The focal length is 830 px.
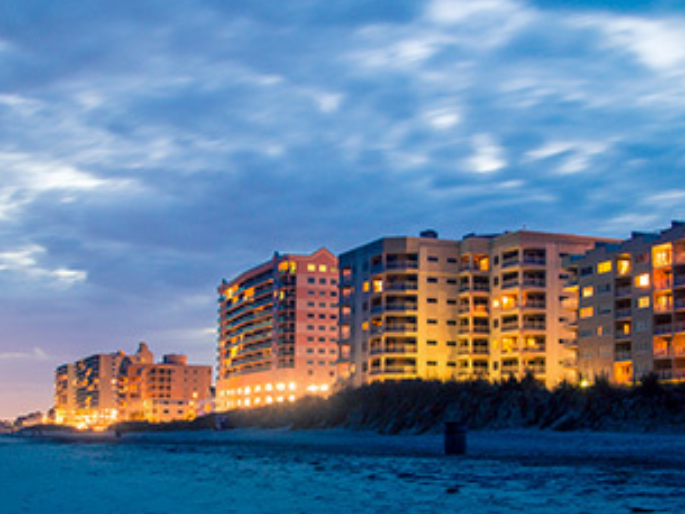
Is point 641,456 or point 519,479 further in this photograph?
point 641,456

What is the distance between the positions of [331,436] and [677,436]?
1134 inches

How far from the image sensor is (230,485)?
18.7 meters

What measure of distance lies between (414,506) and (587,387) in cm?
3290

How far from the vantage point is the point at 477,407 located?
4781 cm

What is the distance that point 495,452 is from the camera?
31.8m

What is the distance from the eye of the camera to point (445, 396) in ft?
169

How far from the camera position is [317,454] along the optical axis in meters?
33.8

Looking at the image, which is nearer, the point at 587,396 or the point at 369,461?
the point at 369,461

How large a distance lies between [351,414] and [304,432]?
22.6 feet

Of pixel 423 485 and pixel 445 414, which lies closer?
pixel 423 485

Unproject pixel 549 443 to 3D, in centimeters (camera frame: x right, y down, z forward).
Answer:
(880, 801, 3577)

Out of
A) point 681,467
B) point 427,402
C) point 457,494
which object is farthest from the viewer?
point 427,402

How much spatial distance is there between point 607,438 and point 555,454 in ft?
16.9

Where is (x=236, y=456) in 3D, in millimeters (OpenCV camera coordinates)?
(-4481, 8480, 34743)

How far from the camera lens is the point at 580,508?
13.0 metres

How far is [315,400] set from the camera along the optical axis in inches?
3120

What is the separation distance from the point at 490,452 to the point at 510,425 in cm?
1325

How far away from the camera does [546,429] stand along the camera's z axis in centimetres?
4154

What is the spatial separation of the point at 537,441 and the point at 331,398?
36612mm

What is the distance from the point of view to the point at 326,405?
71.9m

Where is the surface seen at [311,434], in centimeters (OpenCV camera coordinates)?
(-250, 1393, 6454)

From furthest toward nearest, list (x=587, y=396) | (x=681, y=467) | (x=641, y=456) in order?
(x=587, y=396) > (x=641, y=456) > (x=681, y=467)
